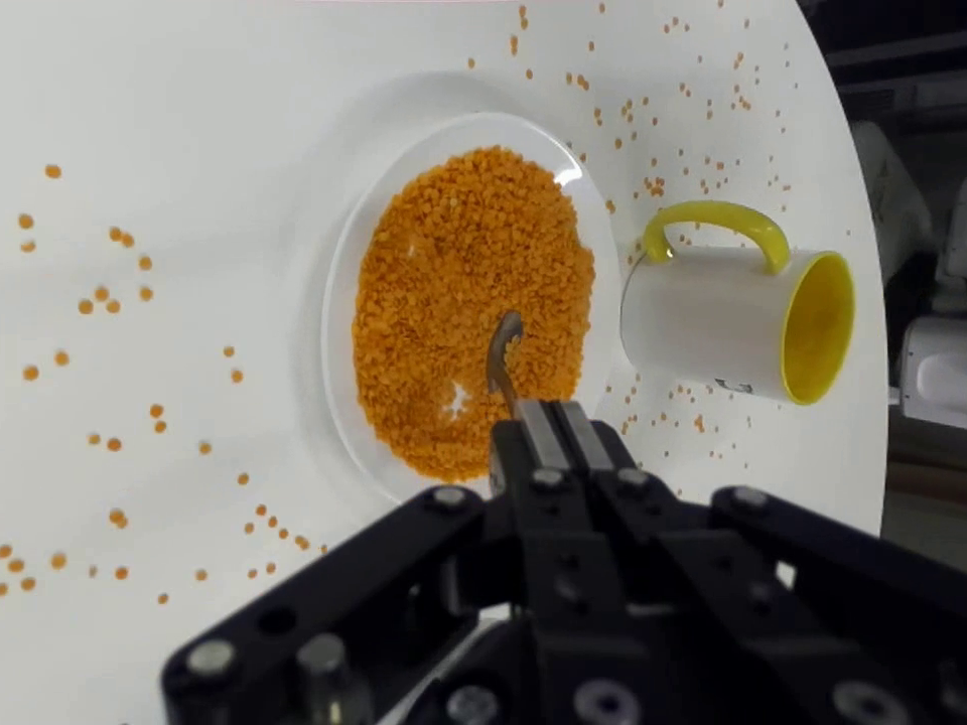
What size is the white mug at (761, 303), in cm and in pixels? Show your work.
Real span ≈ 12.1 cm
Edges: (632, 272), (852, 326)
Apparent span = sqrt((852 - 632)^2 + (326 - 272)^2) = 227 px
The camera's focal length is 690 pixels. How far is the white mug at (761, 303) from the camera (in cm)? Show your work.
Depth = focal length * real span / apparent span = 690 * 12.1 / 227 = 36.8 cm
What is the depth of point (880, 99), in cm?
224.2
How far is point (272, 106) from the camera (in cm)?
25.7
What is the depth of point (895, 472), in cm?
243.0
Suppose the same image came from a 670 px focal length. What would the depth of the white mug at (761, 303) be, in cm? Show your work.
Depth = focal length * real span / apparent span = 670 * 12.1 / 227 = 35.7 cm
